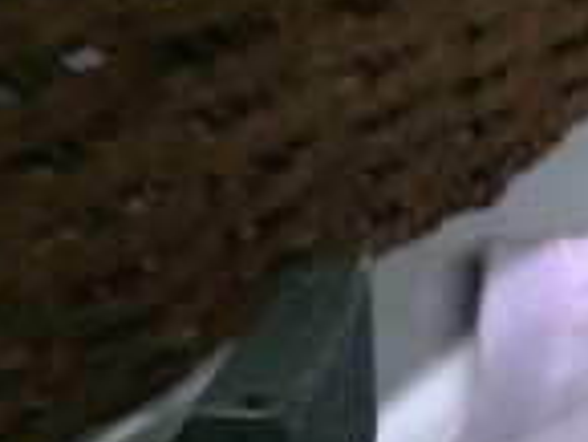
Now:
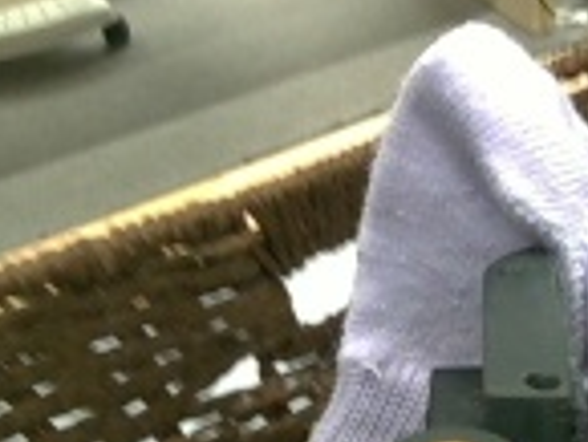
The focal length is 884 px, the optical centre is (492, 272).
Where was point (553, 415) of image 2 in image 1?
on the gripper
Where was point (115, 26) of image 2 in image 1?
out of view
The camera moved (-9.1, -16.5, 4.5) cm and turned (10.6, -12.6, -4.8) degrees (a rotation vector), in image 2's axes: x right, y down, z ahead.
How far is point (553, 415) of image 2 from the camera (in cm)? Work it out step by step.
Same point in image 1: it moves with the camera, so can't triangulate
Depth ~ 8.1 cm
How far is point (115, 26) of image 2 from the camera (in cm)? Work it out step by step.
Same point in image 1: out of view, so can't triangulate
Depth ~ 176.5 cm
